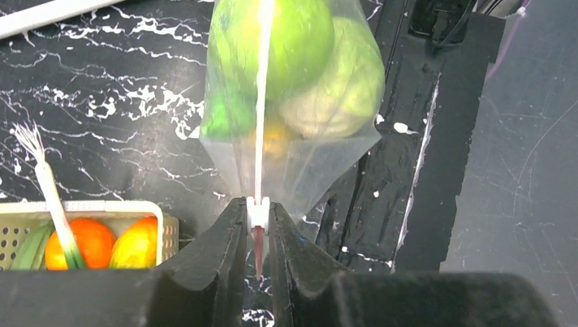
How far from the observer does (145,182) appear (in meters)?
0.446

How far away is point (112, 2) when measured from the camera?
480 mm

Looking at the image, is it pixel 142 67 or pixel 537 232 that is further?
pixel 142 67

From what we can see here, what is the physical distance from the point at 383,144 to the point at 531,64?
215mm

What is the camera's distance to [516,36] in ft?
1.552

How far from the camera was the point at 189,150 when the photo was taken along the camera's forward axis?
1.484 ft

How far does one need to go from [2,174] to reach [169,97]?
0.255 meters

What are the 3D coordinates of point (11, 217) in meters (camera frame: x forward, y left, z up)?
(0.376, 0.318, -0.062)

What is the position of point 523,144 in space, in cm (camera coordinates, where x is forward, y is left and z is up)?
(44.8, -28.5, 2.4)

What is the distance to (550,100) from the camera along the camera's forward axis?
45.7 centimetres

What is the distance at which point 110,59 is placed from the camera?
0.478 metres

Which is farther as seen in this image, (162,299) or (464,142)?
(464,142)

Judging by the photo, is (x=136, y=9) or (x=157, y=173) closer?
(x=157, y=173)

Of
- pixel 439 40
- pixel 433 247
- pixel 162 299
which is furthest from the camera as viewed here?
pixel 439 40

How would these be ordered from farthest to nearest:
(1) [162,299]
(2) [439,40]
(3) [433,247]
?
(2) [439,40], (3) [433,247], (1) [162,299]

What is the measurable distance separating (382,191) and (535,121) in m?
0.207

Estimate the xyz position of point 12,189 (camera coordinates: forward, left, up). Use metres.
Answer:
(0.446, 0.376, -0.035)

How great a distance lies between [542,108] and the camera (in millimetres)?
455

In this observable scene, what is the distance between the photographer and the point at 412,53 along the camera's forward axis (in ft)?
1.553

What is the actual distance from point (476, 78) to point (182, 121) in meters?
0.384

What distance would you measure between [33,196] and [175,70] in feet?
0.844

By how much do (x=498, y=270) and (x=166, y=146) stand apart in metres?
0.430

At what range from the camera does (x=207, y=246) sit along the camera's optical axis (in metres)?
0.090
